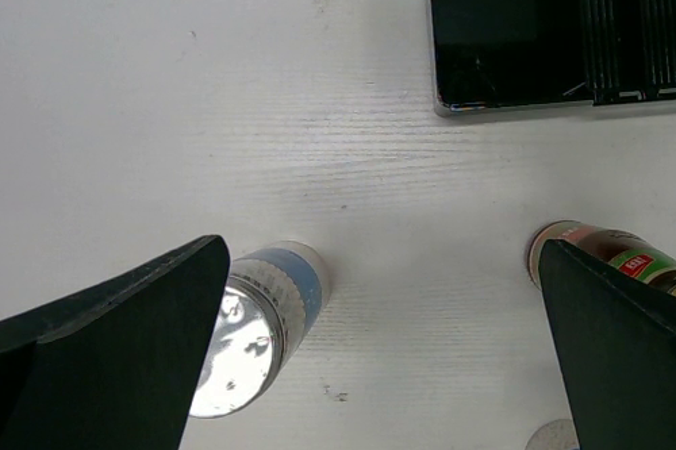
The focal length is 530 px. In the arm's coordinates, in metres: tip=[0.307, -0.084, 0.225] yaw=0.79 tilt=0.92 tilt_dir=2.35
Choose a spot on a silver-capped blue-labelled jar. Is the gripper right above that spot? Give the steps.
Silver-capped blue-labelled jar: pixel (277, 287)
Going straight down, the gripper lands at: (390, 225)
Gap right in the picture ≈ -0.052 m
Gap up in the picture ≈ -0.026 m
Picture right, in the arm's axes = (cos(yaw), sin(yaw)) = (cos(0.79), sin(0.79)) = (0.704, 0.710)
Picture up, in the arm's axes = (-sin(yaw), cos(yaw)) = (-0.710, 0.704)
Move = gap right × picture right + gap up × picture up = -0.052 × (0.704, 0.710) + (-0.026) × (-0.710, 0.704) = (-0.018, -0.055) m
New position = tip + move = (0.307, -0.084) + (-0.018, -0.055) = (0.289, -0.139) m
Distance to move = √((-0.018)² + (-0.055)²) = 0.058 m
Lined up (within 0.02 m)? 0.058 ≥ 0.02, so no
